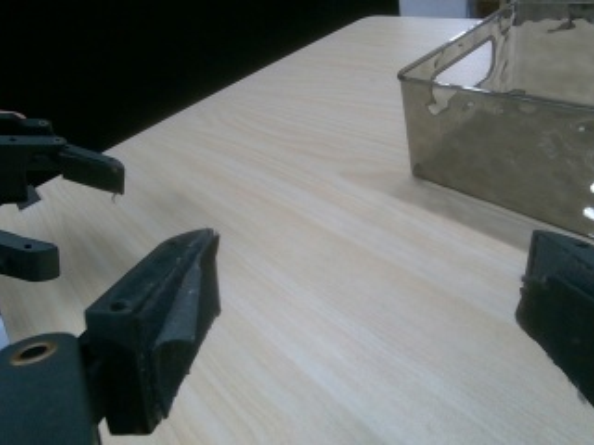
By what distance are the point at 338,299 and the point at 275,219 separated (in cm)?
9.2

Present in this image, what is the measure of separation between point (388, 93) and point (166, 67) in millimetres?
777

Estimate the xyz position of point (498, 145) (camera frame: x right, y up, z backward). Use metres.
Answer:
(0.112, 0.043, -0.215)

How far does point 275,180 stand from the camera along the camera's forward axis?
13.29 inches

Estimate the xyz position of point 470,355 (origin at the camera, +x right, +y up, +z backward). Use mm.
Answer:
(81, -62, -181)

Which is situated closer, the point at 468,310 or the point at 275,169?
the point at 468,310

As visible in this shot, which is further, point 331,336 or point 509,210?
point 509,210

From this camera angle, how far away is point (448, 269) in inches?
8.70

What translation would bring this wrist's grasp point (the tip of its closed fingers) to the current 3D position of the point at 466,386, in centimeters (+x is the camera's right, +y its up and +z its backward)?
(5.6, -6.6, -6.0)

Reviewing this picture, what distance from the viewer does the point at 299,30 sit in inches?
52.43

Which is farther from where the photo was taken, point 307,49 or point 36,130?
point 307,49

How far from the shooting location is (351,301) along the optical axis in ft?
0.734

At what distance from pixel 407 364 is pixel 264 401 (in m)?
0.070

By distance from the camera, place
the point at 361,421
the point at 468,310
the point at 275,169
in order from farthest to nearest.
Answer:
1. the point at 275,169
2. the point at 468,310
3. the point at 361,421

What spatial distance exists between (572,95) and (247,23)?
1.048 meters

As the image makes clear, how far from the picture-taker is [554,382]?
0.161 m

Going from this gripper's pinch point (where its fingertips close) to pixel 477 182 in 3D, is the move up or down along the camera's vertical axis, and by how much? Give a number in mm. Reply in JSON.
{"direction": "up", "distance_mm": 32}

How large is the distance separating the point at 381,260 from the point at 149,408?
0.611ft

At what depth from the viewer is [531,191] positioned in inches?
8.50

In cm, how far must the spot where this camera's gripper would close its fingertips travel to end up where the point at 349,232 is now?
15.6

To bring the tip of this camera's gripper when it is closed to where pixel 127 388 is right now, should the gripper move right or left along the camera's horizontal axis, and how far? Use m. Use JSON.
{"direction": "left", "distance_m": 0.046}

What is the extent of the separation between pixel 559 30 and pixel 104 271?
38.6cm

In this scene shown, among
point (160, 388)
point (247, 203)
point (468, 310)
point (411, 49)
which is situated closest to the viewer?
point (160, 388)

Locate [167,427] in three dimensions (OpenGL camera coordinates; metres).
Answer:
(-0.061, -0.098, -0.198)

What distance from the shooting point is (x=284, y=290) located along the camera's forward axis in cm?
24.3

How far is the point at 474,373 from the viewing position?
17.4 centimetres

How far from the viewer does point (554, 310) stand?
81 mm
